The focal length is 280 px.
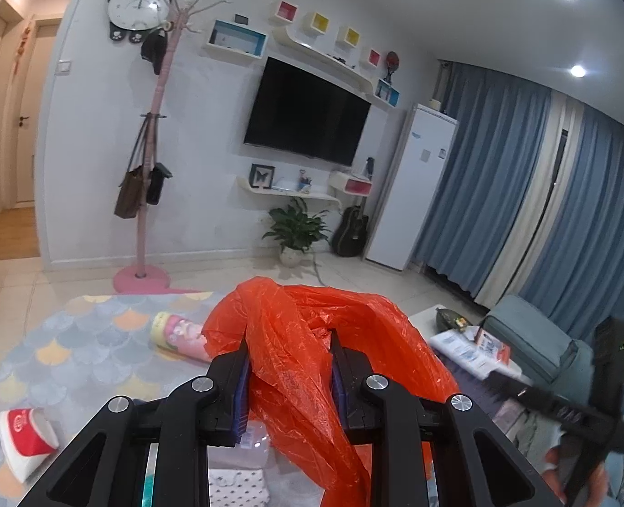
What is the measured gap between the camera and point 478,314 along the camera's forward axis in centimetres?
249.6

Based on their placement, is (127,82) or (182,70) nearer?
(127,82)

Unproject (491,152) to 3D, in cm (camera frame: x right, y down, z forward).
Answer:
(184.2, -102.2, 229.3)

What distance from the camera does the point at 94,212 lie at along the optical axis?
1320 mm

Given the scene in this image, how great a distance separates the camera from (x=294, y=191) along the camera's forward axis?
2167 millimetres

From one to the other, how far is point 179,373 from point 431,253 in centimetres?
302.4

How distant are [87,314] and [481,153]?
3.186m

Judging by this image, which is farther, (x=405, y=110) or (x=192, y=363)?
(x=405, y=110)

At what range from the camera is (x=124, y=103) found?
1.146m

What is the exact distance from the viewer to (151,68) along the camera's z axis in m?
1.139

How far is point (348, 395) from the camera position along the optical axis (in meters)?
0.077

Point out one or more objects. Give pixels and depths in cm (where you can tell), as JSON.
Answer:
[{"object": "sofa", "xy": [533, 338]}, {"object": "low white table", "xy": [423, 322], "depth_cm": 131.7}, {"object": "pink bottle", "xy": [180, 336], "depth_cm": 33.2}, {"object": "orange plastic bag", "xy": [319, 324]}, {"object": "folded dotted cloth", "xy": [237, 493], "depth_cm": 20.4}, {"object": "clear plastic bottle", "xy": [257, 445]}]

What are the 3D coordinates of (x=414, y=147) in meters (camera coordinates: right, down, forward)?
(1.000, -1.019, 2.445)

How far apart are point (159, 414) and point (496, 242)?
9.749 feet

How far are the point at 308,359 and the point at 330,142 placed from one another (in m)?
2.272

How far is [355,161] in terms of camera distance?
2517 mm

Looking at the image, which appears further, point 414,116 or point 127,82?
point 414,116

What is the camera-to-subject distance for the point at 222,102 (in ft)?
5.034
